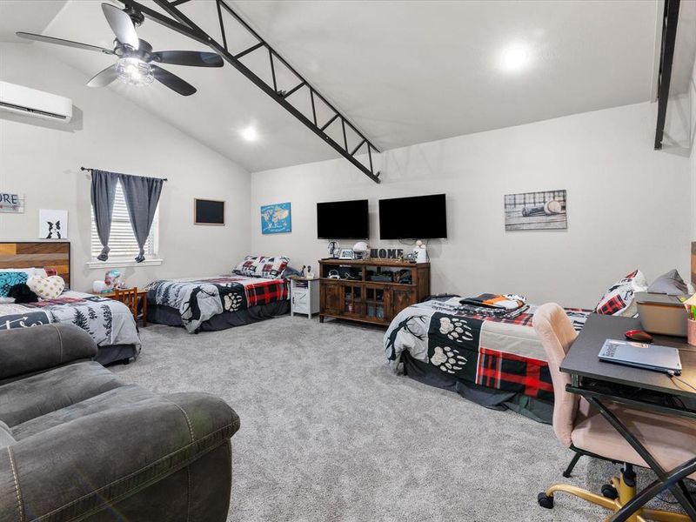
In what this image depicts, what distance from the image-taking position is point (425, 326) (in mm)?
2930

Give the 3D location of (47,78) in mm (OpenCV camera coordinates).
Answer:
(-3810, -2310, 4469)

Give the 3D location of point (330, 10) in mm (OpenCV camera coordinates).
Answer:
(-151, -2117, 2984)

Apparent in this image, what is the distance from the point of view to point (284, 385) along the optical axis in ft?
9.59

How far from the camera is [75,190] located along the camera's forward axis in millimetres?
4727

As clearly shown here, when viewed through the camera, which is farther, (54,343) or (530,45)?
(530,45)

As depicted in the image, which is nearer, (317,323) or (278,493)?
(278,493)

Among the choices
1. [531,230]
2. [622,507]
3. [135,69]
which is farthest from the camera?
[531,230]

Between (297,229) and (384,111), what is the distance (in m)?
2.61

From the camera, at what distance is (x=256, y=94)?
4.45 meters

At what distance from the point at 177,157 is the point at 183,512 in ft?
19.1

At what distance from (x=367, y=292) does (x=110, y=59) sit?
4.40 m

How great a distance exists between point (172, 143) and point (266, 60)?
107 inches

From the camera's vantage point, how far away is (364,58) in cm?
343

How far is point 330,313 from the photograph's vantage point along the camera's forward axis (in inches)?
201

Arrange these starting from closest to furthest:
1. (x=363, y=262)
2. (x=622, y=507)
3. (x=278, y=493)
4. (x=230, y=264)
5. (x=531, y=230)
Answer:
(x=622, y=507) < (x=278, y=493) < (x=531, y=230) < (x=363, y=262) < (x=230, y=264)

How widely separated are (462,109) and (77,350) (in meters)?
4.04

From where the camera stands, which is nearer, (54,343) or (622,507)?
(622,507)

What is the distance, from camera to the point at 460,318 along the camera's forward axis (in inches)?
109

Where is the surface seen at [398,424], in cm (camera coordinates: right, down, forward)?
(33, 107, 229)

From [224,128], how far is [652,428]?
575 cm

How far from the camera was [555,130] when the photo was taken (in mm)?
3816

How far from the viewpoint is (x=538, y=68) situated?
10.4ft
